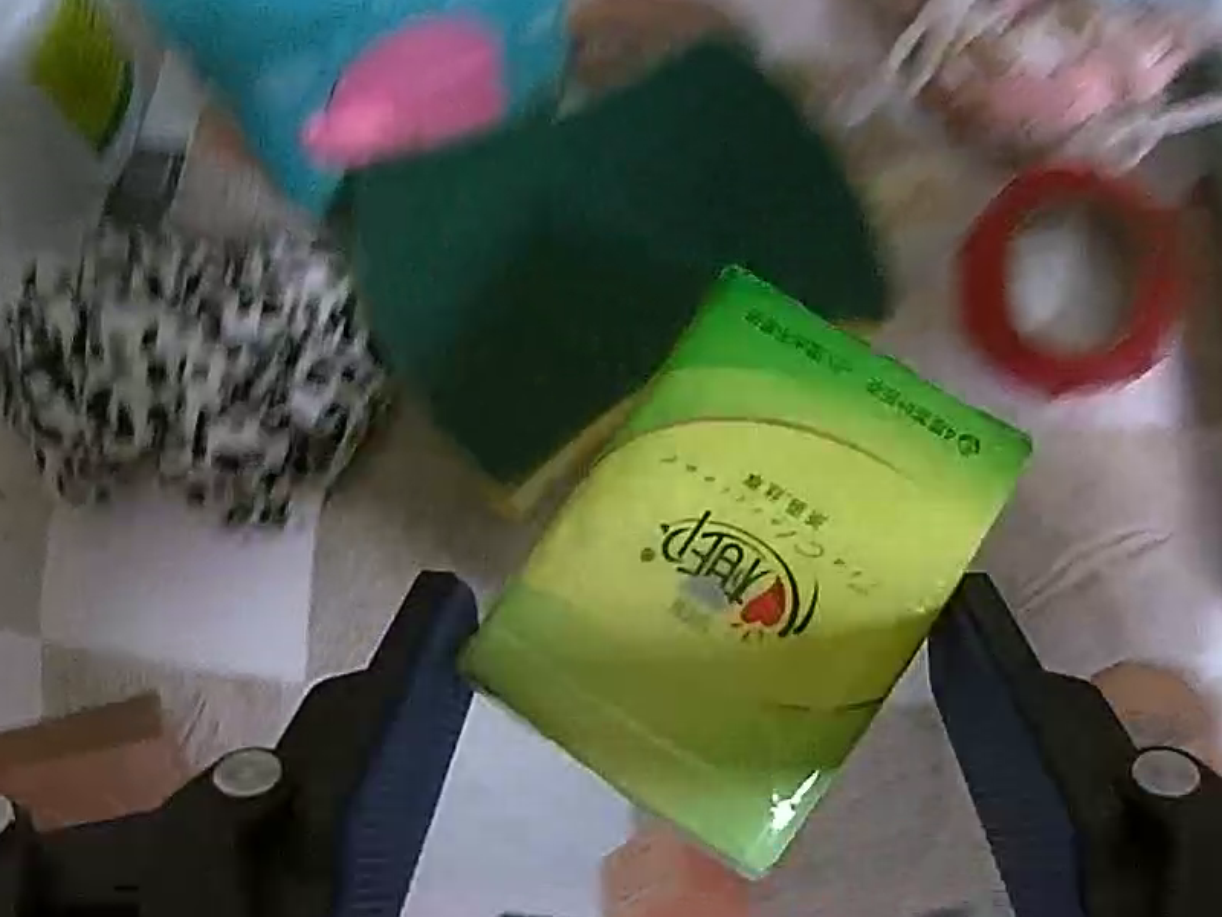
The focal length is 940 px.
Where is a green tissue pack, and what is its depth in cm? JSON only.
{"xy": [746, 569], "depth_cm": 10.8}
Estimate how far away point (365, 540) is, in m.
0.180
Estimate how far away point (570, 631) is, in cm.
10.6
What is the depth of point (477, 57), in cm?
17.3
